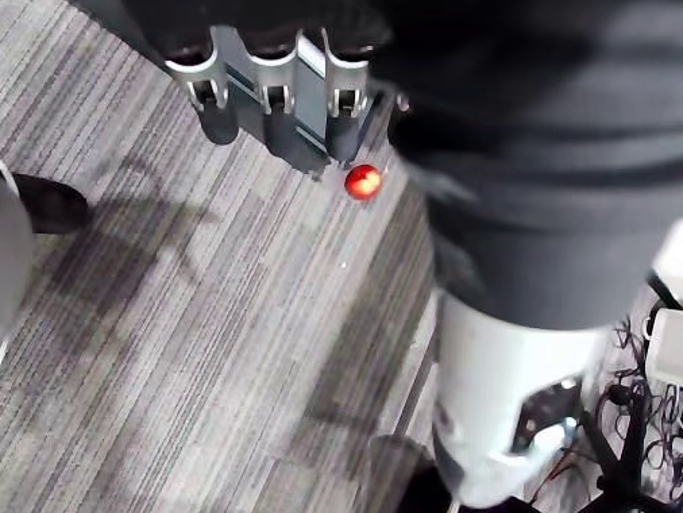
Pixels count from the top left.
What depth does the camera see the surface at (235, 470) at (cm)? Just the number.
64.5
Find the depth of the surface at (637, 365). (Unit: cm) Just the number.
120.4
How far away does the surface at (220, 390) sit from the point where this was shot (cm)? Just the number.
62.5
depth check: the surface at (591, 253) vs the surface at (294, 177), which is farther
surface at (294, 177)
depth of the surface at (213, 57)
(Unit: cm) Just the number.
12.5
Let me know the depth of the surface at (141, 150). (Unit: cm) Just the number.
54.8
